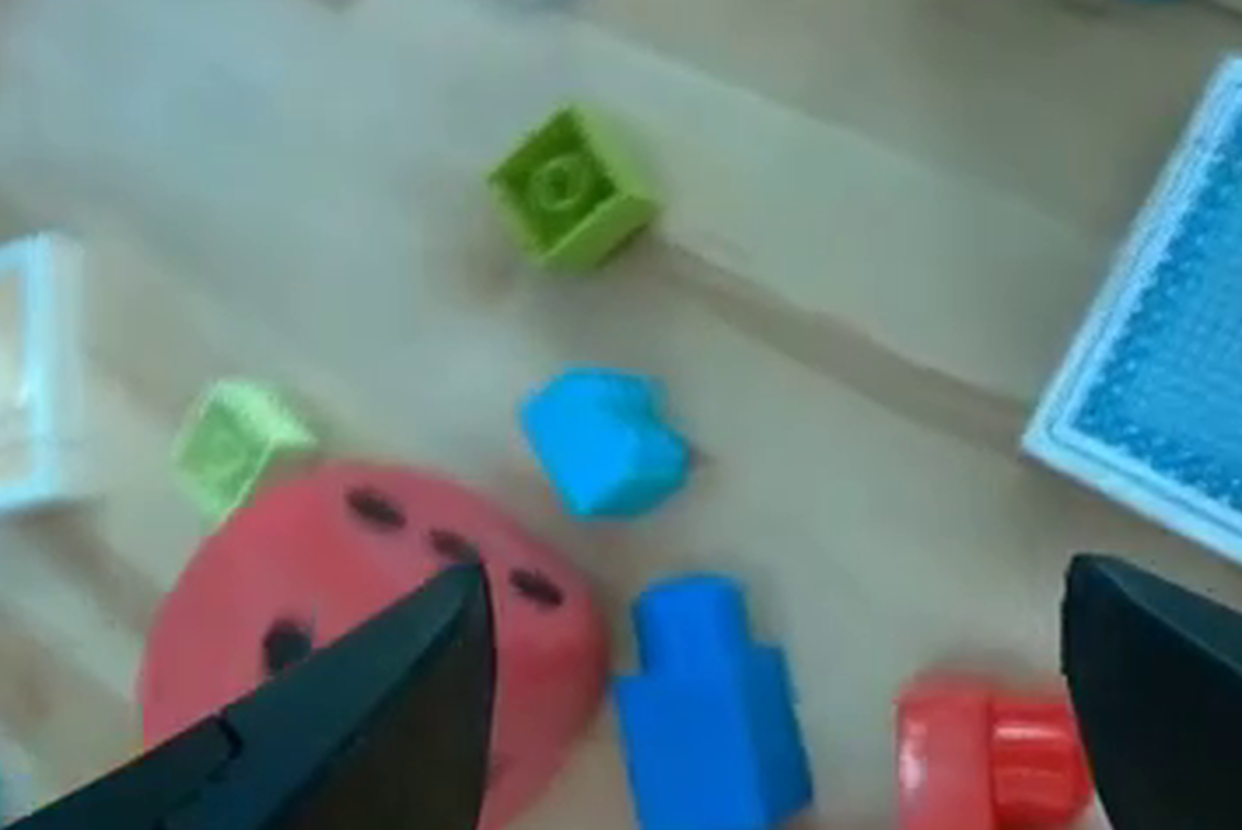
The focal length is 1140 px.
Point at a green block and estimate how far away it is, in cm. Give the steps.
Location: (575, 194)
Edge pixels: (526, 140), (617, 246)
Size in the image = √((617 - 526)² + (246 - 140)²) = 140 px
Real size ≈ 3.6 cm
Distance from the camera = focal length · real size / size in the image = 1140 · 3.6 / 140 = 29.3 cm
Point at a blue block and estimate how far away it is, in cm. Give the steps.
Location: (708, 702)
Edge pixels: (619, 728), (790, 694)
Size in the image = √((790 - 619)² + (728 - 694)²) = 174 px
Real size ≈ 4.2 cm
Distance from the camera = focal length · real size / size in the image = 1140 · 4.2 / 174 = 27.5 cm
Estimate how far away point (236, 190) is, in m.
0.373
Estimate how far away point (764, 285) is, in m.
0.290
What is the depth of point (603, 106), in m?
0.314
